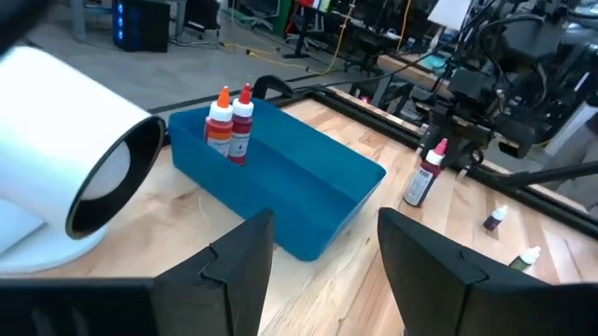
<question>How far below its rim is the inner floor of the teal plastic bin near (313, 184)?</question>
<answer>0.064 m</answer>
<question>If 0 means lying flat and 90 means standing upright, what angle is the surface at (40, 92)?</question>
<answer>44 degrees</answer>
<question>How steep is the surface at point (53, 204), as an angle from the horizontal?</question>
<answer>79 degrees</answer>
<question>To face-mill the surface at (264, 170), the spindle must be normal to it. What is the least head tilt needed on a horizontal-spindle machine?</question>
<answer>89 degrees</answer>
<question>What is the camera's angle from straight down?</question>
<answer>59 degrees</answer>
